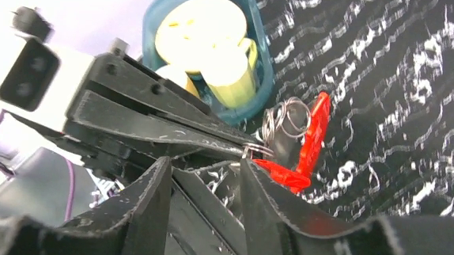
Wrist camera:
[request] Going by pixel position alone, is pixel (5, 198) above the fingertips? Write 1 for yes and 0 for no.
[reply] 0.
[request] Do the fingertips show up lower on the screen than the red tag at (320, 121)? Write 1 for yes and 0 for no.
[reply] 1.
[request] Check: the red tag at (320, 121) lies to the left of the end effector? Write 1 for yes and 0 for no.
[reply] 0
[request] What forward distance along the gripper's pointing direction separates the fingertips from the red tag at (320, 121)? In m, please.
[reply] Roughly 0.07 m.
